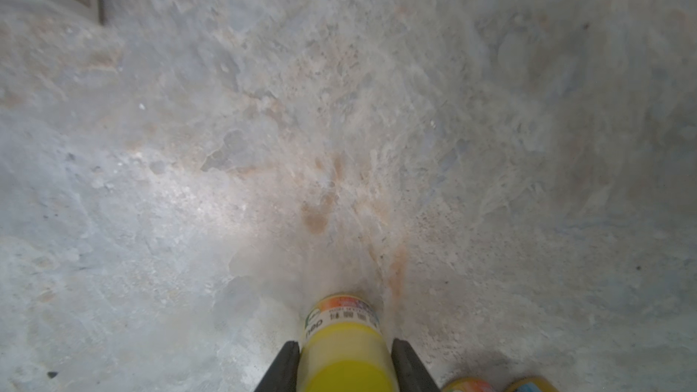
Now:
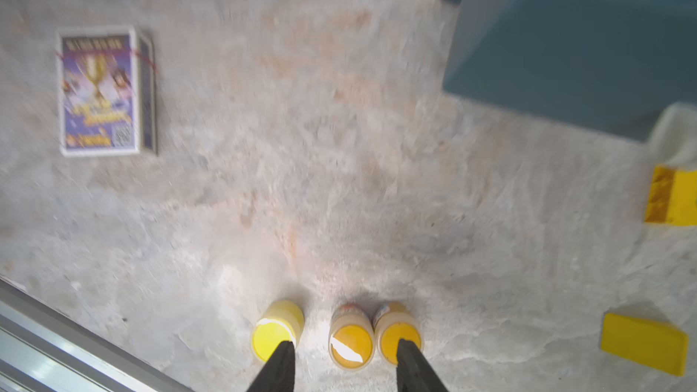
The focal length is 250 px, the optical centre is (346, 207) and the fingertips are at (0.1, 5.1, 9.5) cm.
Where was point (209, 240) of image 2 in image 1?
[232, 246]
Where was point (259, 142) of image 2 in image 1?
[366, 43]
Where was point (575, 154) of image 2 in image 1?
out of view
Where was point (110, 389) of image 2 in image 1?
out of view
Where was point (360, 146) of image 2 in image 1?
[573, 98]
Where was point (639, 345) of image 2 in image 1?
out of view
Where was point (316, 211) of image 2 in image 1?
[456, 218]
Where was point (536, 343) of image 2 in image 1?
out of view
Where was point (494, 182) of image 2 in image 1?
out of view
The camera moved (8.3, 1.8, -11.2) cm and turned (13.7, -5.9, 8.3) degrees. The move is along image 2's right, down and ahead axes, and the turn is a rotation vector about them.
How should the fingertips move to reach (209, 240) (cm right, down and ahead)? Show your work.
Same point in image 1: (232, 246)
Lens distortion: small
With the camera's turn undone = (232, 246) rotated by (-13.7, 5.9, -8.3) degrees = (266, 323)
Disparity in y = 323 - 240 = 83 px
Pixels from centre = 323 - 207 = 116 px
Depth = (focal length * move down - pixels from centre * move ahead) / disparity = (250 * 1.8 - 116 * (-11.2)) / 83 = (450 - (-1299.2)) / 83 = 1749.2 / 83 = 21.1 cm
Right of the camera ≈ -11.5 cm
Down from the camera ≈ 2.6 cm
Offset = (right, down, depth) - fingertips = (-11.5, 2.6, 21.1) - (0.1, 5.1, 9.5) = (-11.6, -2.5, 11.6) cm
Is that point where the fingertips would close? no
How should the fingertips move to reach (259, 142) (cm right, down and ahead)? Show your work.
Same point in image 1: (366, 43)
Lens distortion: small
With the camera's turn undone = (366, 43) rotated by (-13.7, 5.9, -8.3) degrees = (371, 114)
Disparity in x = 371 - 259 = 112 px
Pixels from centre = 371 - 346 = 25 px
Depth = (focal length * move right - pixels from centre * move ahead) / disparity = (250 * 8.3 - 25 * (-11.2)) / 112 = (2075 - (-280)) / 112 = 2355 / 112 = 21.0 cm
Right of the camera ≈ -7.3 cm
Down from the camera ≈ -5.1 cm
Offset = (right, down, depth) - fingertips = (-7.3, -5.1, 21.0) - (0.1, 5.1, 9.5) = (-7.4, -10.2, 11.5) cm
Is that point where the fingertips would close? no
